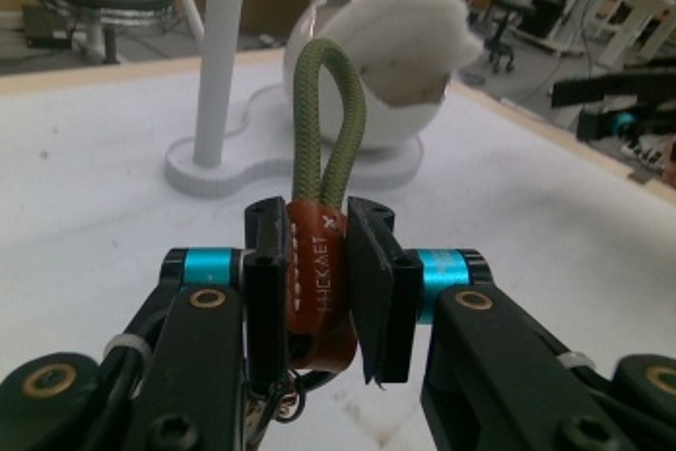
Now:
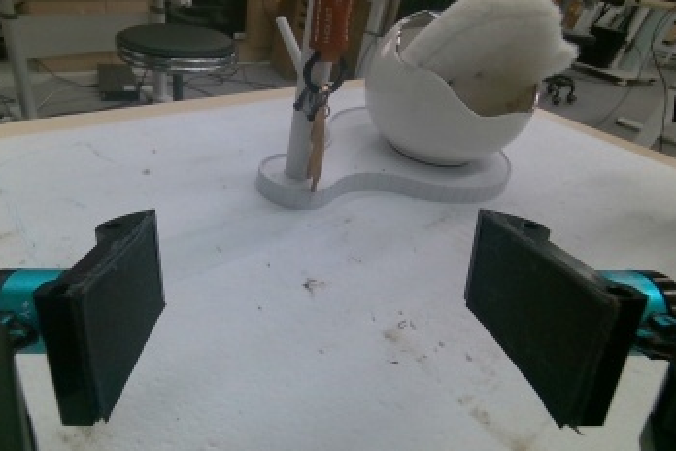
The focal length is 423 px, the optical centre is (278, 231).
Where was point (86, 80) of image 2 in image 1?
[9, 23]
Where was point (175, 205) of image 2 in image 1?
[73, 194]
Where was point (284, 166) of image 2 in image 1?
[192, 151]
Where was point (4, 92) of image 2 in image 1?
out of view
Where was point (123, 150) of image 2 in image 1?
[19, 129]
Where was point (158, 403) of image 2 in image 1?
hidden
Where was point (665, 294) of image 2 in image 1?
on the gripper
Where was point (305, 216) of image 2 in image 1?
[211, 206]
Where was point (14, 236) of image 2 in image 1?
out of view
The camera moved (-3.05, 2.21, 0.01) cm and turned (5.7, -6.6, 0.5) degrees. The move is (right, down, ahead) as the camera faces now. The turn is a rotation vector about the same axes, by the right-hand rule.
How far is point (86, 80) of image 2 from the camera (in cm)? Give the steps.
In image 1: (9, 23)
Lens distortion: small
Corrected for the turn = (9, 23) rotated by (-5.7, 6.6, -0.5) degrees = (81, 86)
Parallax in y = 86 - 80 = 6 px, too small to triangulate
Depth by eye: about 217.7 cm
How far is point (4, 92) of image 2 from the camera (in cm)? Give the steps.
In image 1: out of view, so can't triangulate
Depth by eye: about 189.2 cm
